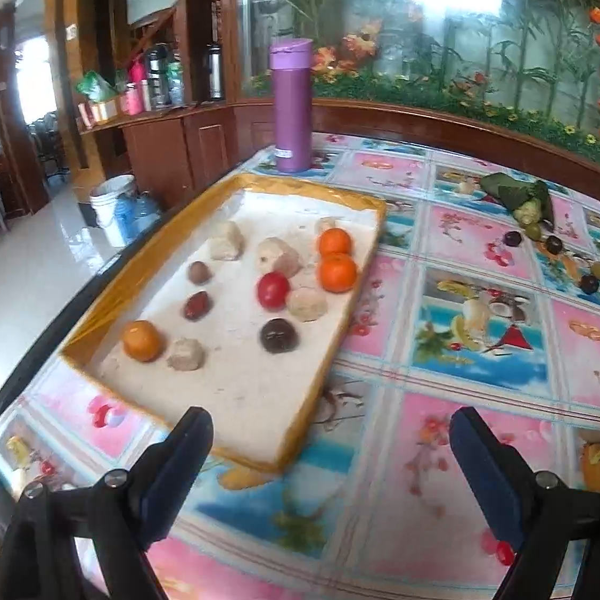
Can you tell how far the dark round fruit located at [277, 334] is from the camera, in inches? The range from the camera to the dark round fruit located at [277, 334] is 9.0 in.
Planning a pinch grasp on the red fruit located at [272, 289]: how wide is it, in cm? The red fruit located at [272, 289] is approximately 2.7 cm in width.
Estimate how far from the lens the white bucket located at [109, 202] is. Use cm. The z-distance from the camera to the white bucket located at [109, 202] is 140.4 cm.
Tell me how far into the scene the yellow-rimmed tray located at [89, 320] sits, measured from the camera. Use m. The distance from the camera to the yellow-rimmed tray located at [89, 320] is 0.207 m.
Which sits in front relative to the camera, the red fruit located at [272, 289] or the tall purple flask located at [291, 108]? Out of the red fruit located at [272, 289] and the tall purple flask located at [291, 108], closest to the camera is the red fruit.
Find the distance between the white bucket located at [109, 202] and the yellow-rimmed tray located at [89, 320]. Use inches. A string stretched from the white bucket located at [109, 202] to the yellow-rimmed tray located at [89, 320] would measure 66.7 in.
